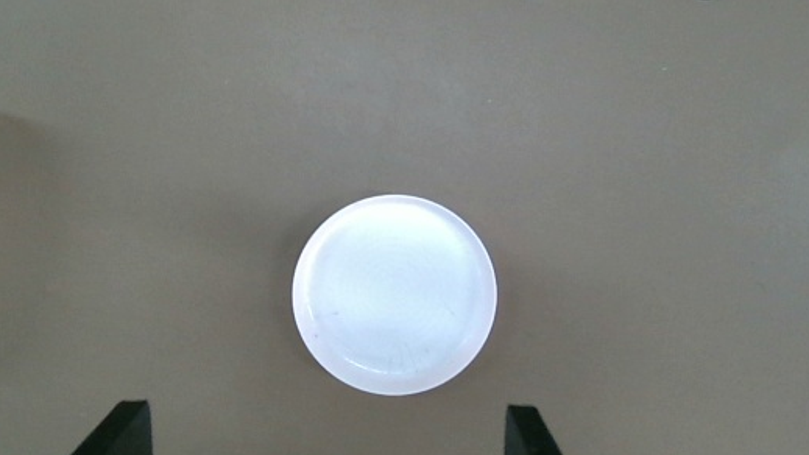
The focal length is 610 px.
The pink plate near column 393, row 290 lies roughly 39.2 cm from the fingertips.
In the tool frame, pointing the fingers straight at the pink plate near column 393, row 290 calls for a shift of 3.3 cm right and 6.8 cm down.
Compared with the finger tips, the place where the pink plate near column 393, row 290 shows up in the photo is higher.
